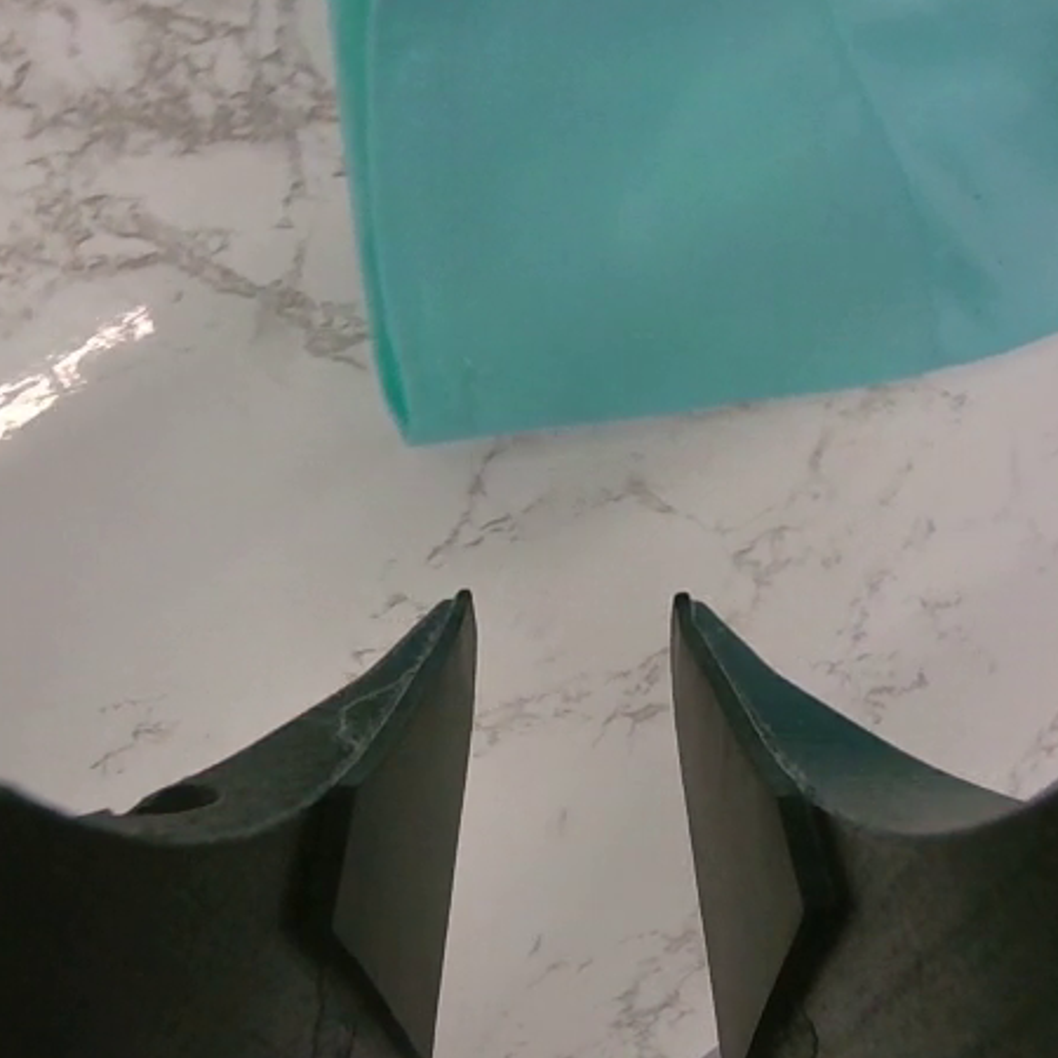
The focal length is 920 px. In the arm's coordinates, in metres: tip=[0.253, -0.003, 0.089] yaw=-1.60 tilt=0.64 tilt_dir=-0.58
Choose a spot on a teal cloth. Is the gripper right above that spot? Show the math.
Teal cloth: pixel (666, 175)
Where the gripper would land: (448, 492)
Gap right in the image ≈ 0.053 m
Gap up in the image ≈ 0.072 m
Image right, in the arm's axes = (cos(yaw), sin(yaw)) = (cos(-1.60), sin(-1.60)) = (-0.029, -1.000)
Image up, in the arm's axes = (-sin(yaw), cos(yaw)) = (1.000, -0.029)
Move = gap right × image right + gap up × image up = 0.053 × (-0.029, -1.000) + 0.072 × (1.000, -0.029) = (0.070, -0.055) m
New position = tip + move = (0.253, -0.003) + (0.070, -0.055) = (0.323, -0.058) m
Length of the move = √(0.070² + (-0.055)²) = 0.089 m
Lined up (within 0.02 m)? 0.089 ≥ 0.02, so no
